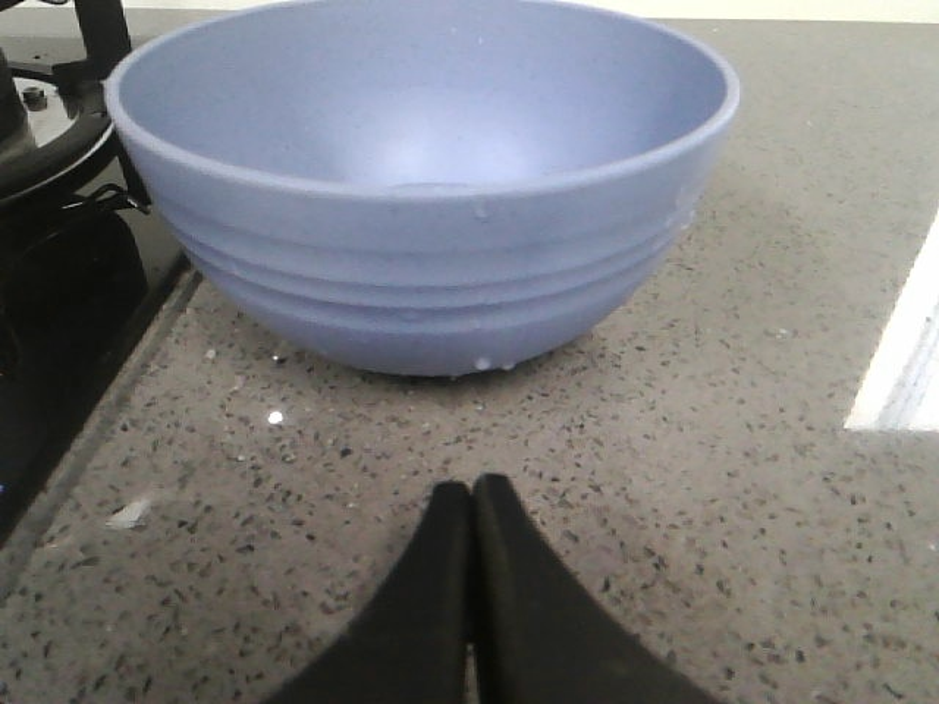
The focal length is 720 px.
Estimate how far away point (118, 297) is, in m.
0.22
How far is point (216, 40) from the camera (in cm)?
21.2
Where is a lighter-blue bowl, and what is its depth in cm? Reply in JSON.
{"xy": [399, 228], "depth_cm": 12.3}
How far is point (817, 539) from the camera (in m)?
0.16
